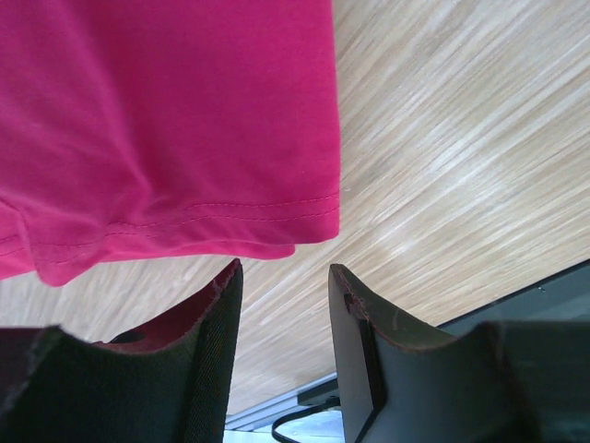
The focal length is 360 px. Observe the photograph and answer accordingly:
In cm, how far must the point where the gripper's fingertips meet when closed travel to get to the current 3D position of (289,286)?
6.5

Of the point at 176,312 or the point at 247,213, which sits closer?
the point at 176,312

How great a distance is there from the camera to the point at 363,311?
9.2 centimetres

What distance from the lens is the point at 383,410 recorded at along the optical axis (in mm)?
65

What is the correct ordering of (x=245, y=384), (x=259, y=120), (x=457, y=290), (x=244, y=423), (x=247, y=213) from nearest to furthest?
(x=259, y=120) → (x=247, y=213) → (x=457, y=290) → (x=245, y=384) → (x=244, y=423)

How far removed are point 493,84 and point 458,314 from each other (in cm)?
18.5

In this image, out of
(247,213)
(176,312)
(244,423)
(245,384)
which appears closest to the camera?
(176,312)

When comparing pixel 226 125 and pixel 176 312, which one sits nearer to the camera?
pixel 176 312

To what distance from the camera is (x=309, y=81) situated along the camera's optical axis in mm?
106

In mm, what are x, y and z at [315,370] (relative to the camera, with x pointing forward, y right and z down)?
(341, 19, 139)

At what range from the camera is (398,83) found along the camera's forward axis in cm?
11.3

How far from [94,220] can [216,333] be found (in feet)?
0.24

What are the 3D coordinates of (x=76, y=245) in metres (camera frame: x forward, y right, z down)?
(0.138, -0.085, 0.008)

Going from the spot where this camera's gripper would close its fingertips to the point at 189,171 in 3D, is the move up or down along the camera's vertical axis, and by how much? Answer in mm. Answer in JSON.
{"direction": "up", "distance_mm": 37}

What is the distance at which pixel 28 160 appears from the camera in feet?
0.38

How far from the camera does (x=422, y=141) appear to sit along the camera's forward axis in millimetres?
132

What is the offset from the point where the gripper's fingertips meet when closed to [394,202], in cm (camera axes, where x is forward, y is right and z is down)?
(0.9, 4.6, -2.7)

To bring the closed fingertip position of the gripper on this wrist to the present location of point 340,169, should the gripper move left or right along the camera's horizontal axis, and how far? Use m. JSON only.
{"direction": "right", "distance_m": 0.020}

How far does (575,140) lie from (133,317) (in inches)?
9.89

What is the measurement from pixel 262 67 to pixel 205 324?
7.1cm

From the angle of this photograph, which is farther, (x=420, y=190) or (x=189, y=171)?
(x=420, y=190)

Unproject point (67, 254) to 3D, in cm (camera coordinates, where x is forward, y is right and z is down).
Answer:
(14.0, -8.9, 1.2)

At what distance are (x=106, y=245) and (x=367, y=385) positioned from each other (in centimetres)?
11.6

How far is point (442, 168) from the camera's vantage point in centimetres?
14.3

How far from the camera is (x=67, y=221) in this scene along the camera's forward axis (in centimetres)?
13.2

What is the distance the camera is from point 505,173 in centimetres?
14.7

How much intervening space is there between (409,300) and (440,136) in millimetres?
134
